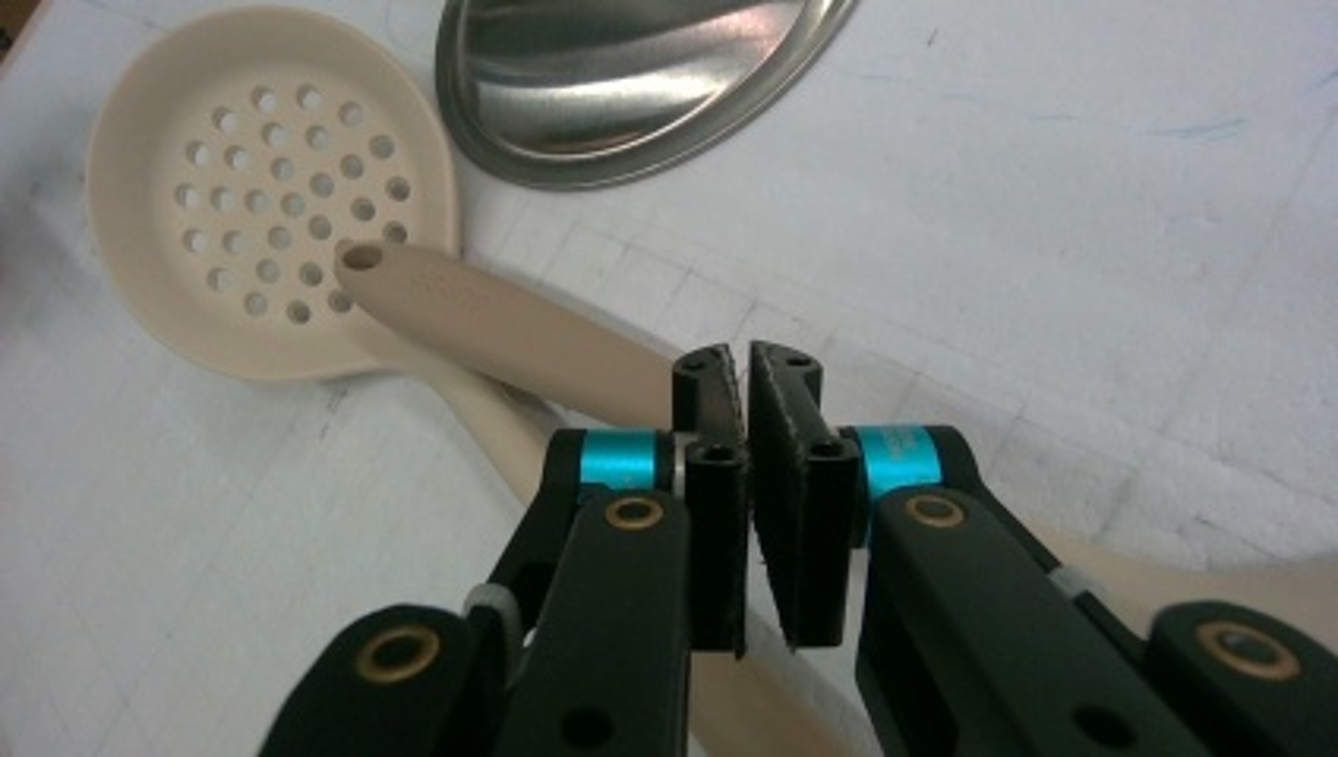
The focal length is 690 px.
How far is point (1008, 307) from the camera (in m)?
0.131
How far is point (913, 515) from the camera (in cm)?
6.8
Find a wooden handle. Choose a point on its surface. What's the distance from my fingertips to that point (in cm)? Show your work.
Where the fingertips would meet: at (723, 417), depth ~ 11.2 cm
Wooden handle: at (459, 307), depth ~ 16.5 cm
Ahead = object depth - fingertip depth = 16.5 - 11.2 = 5.3 cm
Right of the fingertips ~ -5.9 cm
Down from the fingertips ~ -2.3 cm
Distance = sqrt(ahead**2 + right**2 + down**2) = sqrt(5.3**2 + (-5.9)**2 + (-2.3)**2) = 8.3 cm
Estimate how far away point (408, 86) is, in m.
0.187
